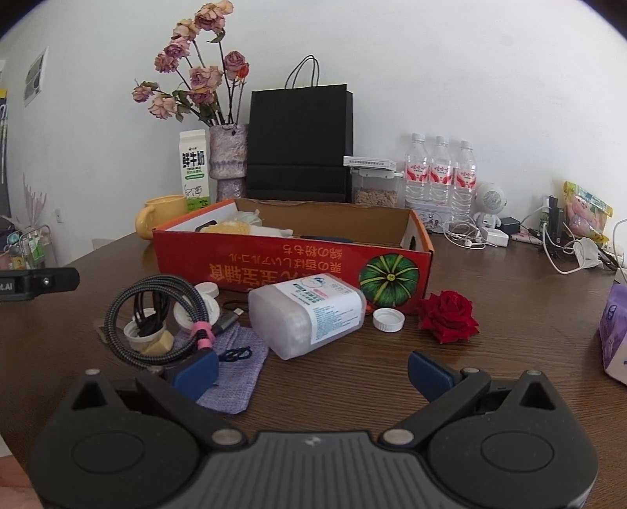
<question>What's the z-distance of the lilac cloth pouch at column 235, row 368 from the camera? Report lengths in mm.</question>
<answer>212</answer>
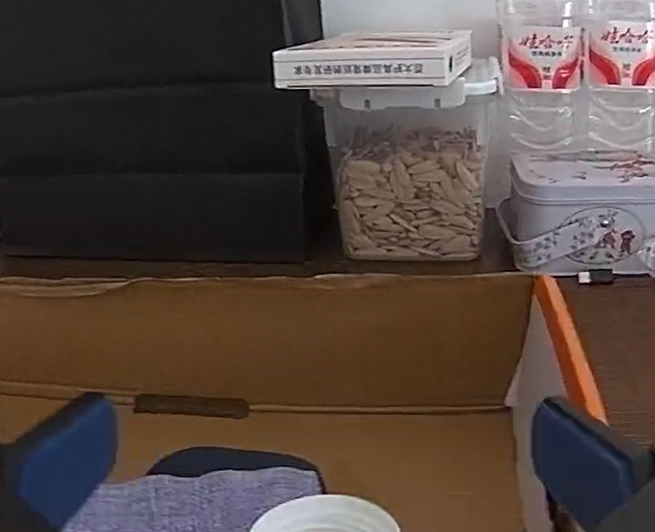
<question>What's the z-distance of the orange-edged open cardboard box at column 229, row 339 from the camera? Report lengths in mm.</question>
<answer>324</answer>
